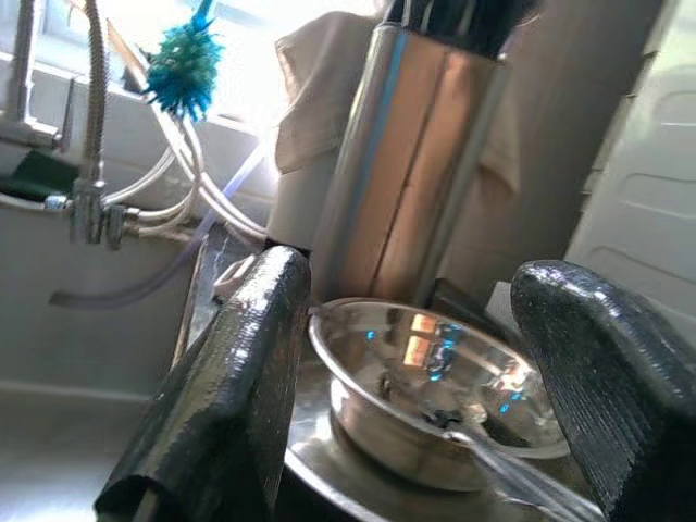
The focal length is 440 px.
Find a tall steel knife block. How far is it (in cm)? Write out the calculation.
Pixel: (429, 95)
Edge pixels: (339, 157), (464, 197)
Span in the image = √((464 - 339)² + (197 - 157)²) = 131 px
Actual span ≈ 10.6 cm
Distance from the camera = focal length × actual span / span in the image = 440 × 10.6 / 131 = 35.6 cm
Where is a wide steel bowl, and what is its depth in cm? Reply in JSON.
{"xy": [417, 372], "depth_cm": 28.3}
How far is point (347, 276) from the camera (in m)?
0.354
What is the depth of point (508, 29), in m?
0.342
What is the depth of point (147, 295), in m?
0.510
